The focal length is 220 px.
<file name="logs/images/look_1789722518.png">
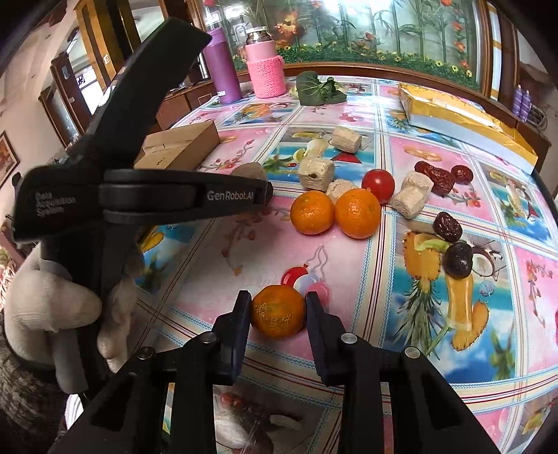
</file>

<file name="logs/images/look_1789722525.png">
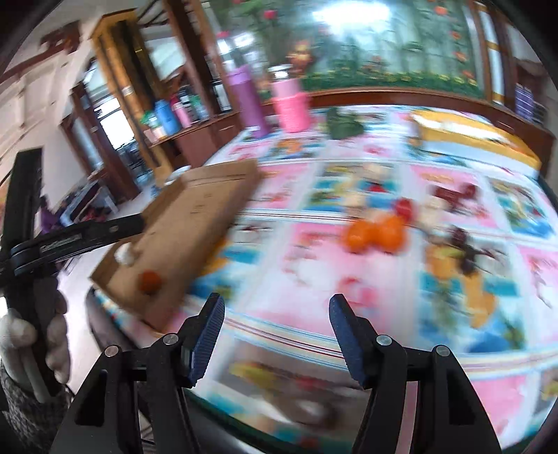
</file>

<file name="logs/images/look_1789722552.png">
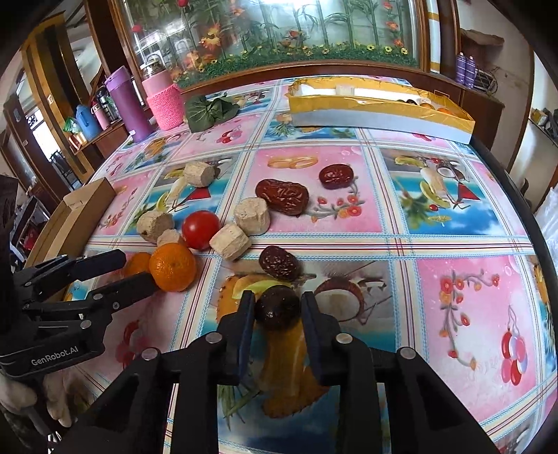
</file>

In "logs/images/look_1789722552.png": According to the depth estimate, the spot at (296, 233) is 0.162 m from the camera.
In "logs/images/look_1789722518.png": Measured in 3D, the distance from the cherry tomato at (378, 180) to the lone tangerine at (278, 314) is 0.127 m.
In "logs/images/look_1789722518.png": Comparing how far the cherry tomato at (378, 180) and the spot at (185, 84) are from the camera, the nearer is the cherry tomato at (378, 180).
